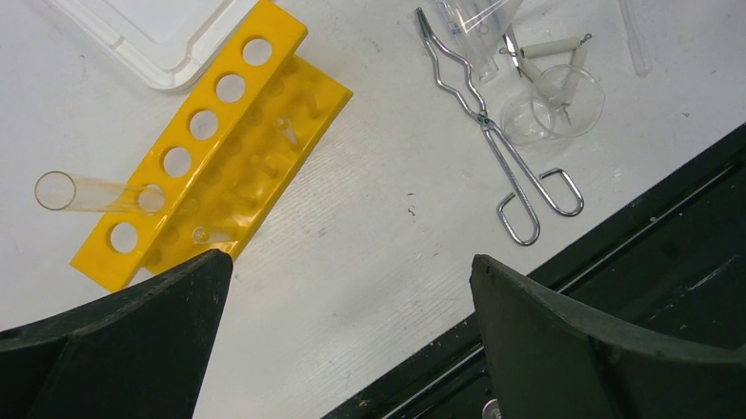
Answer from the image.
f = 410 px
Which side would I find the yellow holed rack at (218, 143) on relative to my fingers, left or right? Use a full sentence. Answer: To grasp the yellow holed rack at (218, 143), the jaws have to slide left.
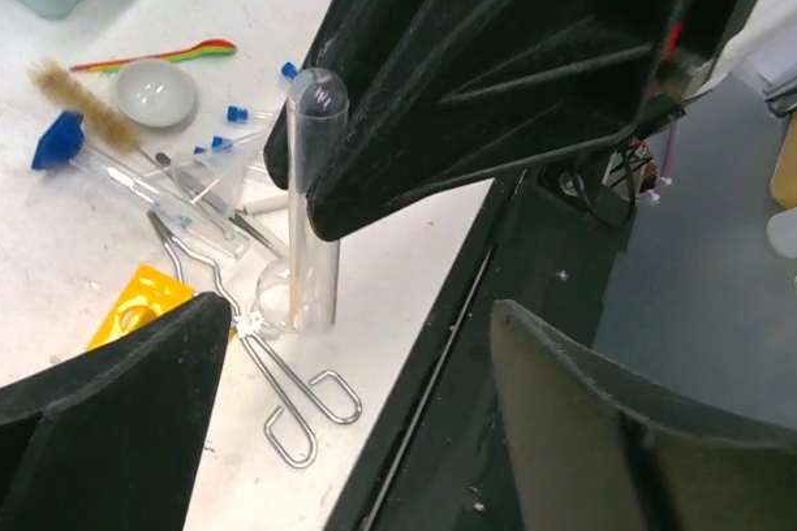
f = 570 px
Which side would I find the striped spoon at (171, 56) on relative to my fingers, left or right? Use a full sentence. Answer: To grasp the striped spoon at (171, 56), the jaws have to slide left.
